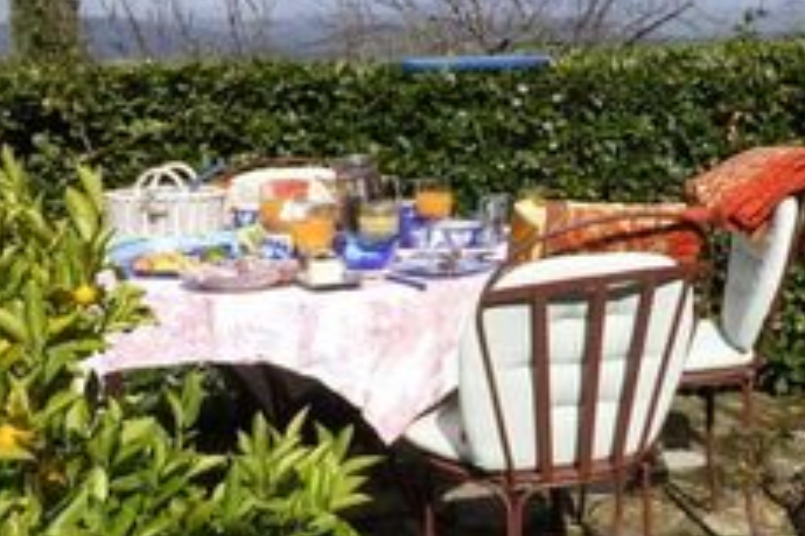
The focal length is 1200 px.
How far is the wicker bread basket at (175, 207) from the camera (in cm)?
366.6
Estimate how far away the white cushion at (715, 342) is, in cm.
373.0
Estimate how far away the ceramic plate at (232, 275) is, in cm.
309.2
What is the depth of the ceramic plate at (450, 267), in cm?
323.9
